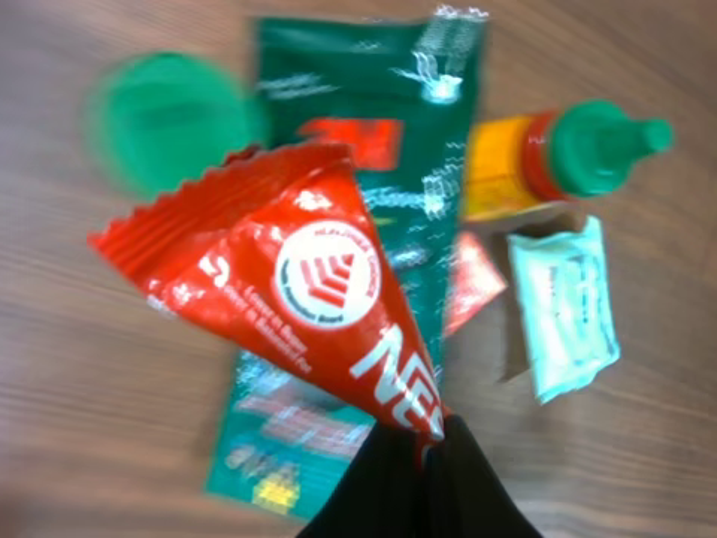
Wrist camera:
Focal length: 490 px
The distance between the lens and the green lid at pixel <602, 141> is 20.4 centimetres.
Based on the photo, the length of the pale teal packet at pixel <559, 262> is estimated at 11.6 centimetres.
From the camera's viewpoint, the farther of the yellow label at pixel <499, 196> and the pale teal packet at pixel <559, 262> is the pale teal packet.
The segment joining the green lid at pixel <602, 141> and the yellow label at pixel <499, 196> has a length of 6.7 centimetres.
